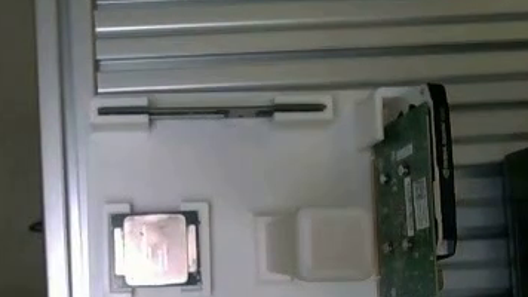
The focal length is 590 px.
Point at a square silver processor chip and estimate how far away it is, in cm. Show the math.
Position in the image: (153, 244)
Endpoints: (113, 251), (196, 248)
Size in the image = sqrt((196 - 113)^2 + (251 - 248)^2) = 83 px
True size ≈ 4.9 cm
Depth = focal length * true size / size in the image = 590 * 4.9 / 83 = 34.8 cm
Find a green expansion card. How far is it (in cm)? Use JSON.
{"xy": [407, 222], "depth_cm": 31.4}
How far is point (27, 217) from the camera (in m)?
1.225
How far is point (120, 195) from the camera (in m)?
0.361
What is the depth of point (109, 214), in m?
0.351
